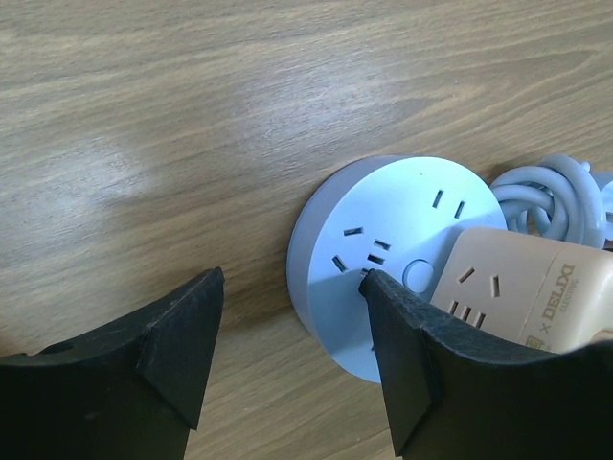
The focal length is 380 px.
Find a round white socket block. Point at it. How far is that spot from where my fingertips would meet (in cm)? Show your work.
Where the fingertips would meet: at (294, 276), depth ≈ 14.9 cm
Round white socket block: at (393, 215), depth ≈ 14.7 cm
Ahead = object depth - fingertip depth = 14.7 - 14.9 = -0.2 cm
Right of the fingertips ≈ 3.9 cm
Down from the fingertips ≈ -2.4 cm
Straight-line distance = sqrt(ahead^2 + right^2 + down^2) = sqrt((-0.2)^2 + 3.9^2 + (-2.4)^2) = 4.6 cm
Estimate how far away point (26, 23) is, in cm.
12.4
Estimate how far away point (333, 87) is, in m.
0.162
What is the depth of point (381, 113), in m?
0.171
